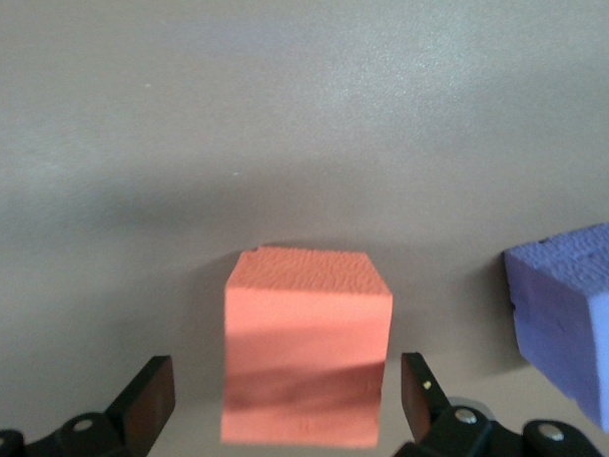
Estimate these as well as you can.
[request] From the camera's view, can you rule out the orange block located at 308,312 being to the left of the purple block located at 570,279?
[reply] no
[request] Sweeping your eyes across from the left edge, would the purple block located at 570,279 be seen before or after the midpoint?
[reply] after
